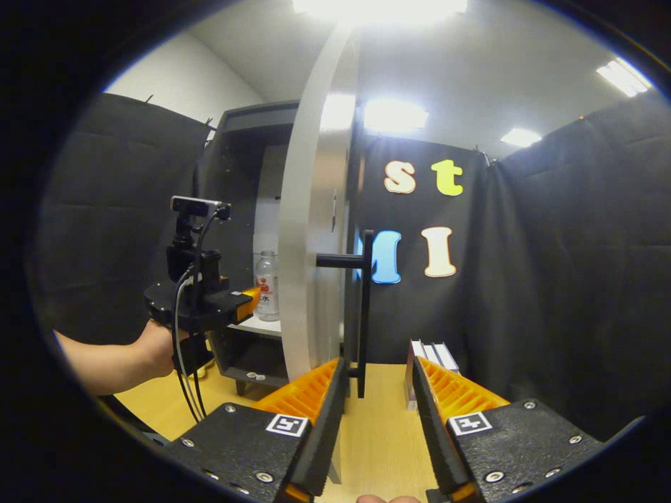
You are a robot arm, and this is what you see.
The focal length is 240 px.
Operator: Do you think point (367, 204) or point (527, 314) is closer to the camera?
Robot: Point (527, 314).
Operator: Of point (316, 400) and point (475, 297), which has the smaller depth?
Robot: Point (316, 400).
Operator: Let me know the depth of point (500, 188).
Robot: 95.0cm.
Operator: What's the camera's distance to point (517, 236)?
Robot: 80.3cm.
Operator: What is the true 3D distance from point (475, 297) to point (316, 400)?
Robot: 109.9cm.
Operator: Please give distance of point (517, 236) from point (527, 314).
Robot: 40.8cm.
